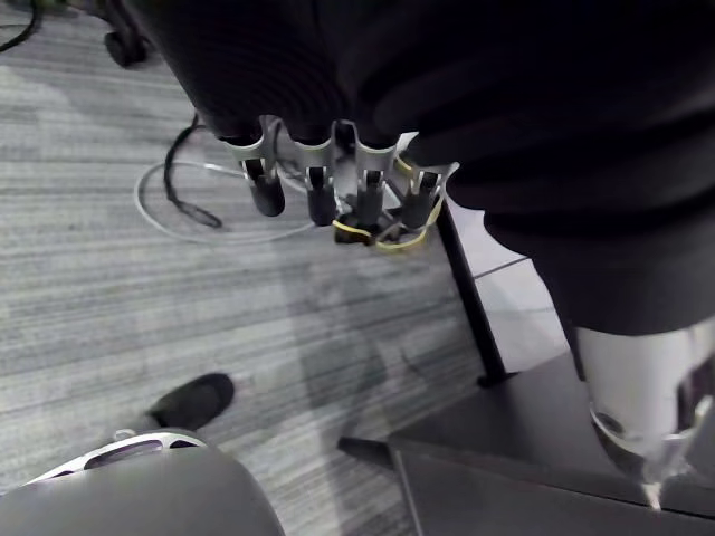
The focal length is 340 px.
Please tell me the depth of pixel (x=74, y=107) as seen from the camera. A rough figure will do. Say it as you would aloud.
six hundred twelve millimetres
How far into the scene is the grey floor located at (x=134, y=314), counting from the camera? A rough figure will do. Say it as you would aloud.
five hundred sixty-eight millimetres
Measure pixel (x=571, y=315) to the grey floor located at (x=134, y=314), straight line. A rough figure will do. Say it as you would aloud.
six hundred sixty millimetres
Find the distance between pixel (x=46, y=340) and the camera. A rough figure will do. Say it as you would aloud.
five hundred four millimetres
